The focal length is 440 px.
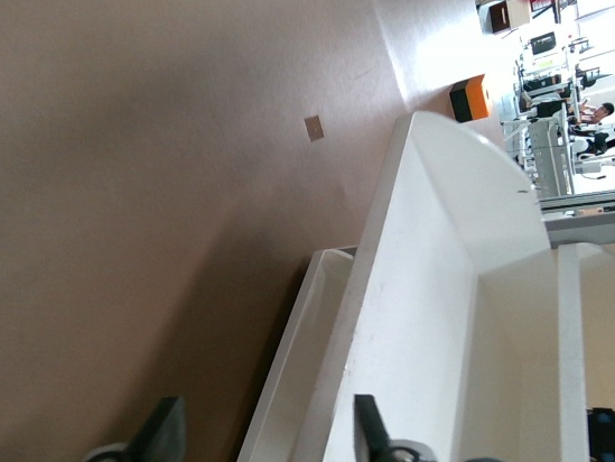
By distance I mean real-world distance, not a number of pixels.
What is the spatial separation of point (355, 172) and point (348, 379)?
0.383 meters

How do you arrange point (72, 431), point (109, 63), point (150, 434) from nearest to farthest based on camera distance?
point (150, 434)
point (72, 431)
point (109, 63)

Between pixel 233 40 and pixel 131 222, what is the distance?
190 millimetres

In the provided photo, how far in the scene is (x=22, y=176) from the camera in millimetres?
215

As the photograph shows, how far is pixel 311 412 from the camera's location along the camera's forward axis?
0.158 meters

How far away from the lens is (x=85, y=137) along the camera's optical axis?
24.6cm

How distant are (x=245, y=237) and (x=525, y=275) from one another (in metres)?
0.215

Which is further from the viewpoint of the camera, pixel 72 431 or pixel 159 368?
pixel 159 368

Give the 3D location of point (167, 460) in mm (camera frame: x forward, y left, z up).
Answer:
(140, 47, -77)

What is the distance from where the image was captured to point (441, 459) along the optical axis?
0.813 feet

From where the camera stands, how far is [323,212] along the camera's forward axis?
451mm

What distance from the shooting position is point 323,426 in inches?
5.93

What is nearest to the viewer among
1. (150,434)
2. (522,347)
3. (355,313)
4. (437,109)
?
(150,434)

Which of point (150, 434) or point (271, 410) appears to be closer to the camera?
point (150, 434)

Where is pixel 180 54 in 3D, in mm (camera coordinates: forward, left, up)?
(315, 91, 127)

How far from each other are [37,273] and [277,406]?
7.54 inches

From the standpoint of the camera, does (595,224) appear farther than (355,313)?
Yes

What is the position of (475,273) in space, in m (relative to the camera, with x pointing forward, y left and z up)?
(0.332, -0.128, -0.032)

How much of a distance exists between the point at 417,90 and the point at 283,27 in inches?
15.39

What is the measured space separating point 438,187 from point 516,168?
0.049 meters

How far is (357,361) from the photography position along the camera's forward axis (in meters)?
0.191

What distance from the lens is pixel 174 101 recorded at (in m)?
0.304

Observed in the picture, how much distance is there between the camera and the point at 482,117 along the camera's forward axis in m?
0.888
